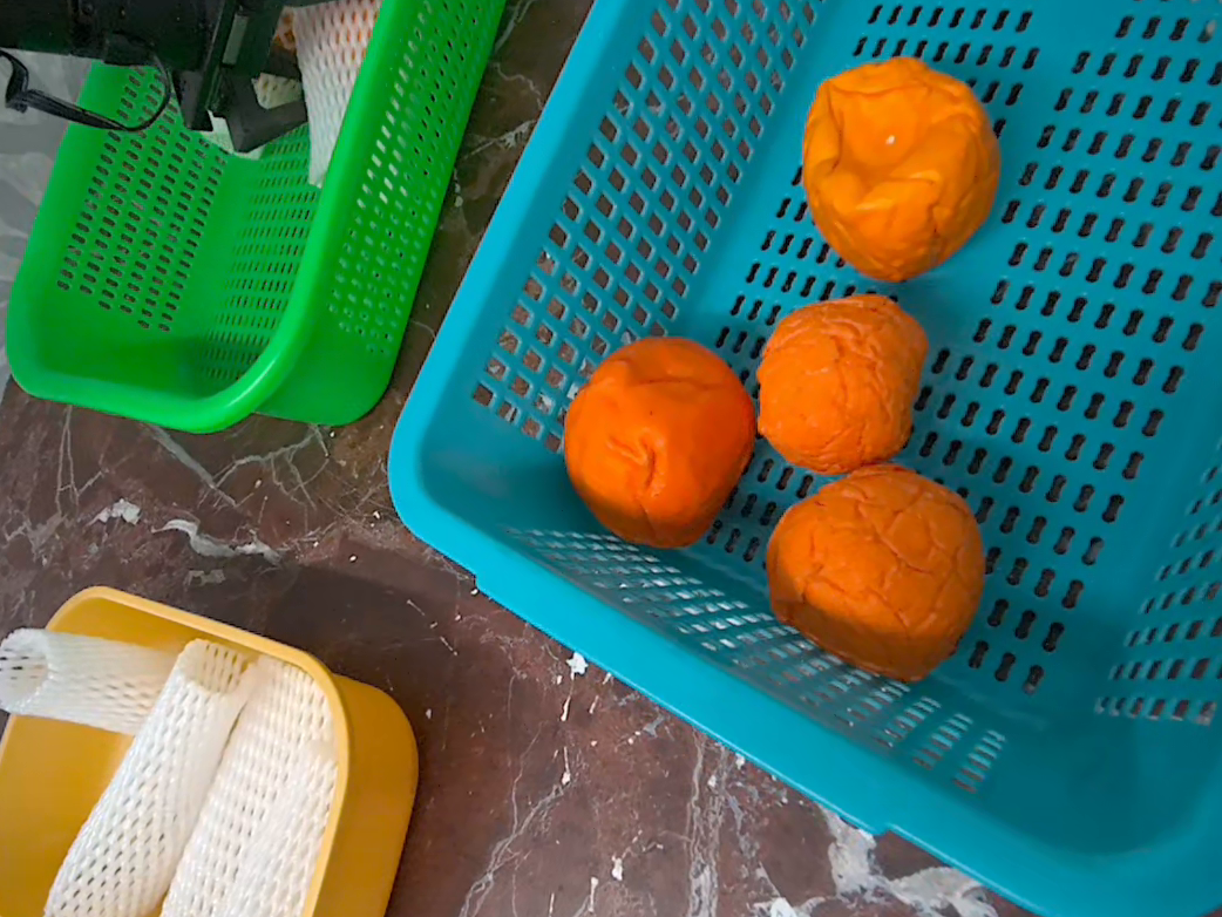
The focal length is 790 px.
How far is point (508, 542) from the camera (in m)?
0.262
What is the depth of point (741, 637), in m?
0.258
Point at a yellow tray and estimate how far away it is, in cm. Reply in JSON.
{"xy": [55, 760], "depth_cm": 44.2}
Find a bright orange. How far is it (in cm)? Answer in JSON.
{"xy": [658, 433], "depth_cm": 27.8}
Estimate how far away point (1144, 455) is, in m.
0.267
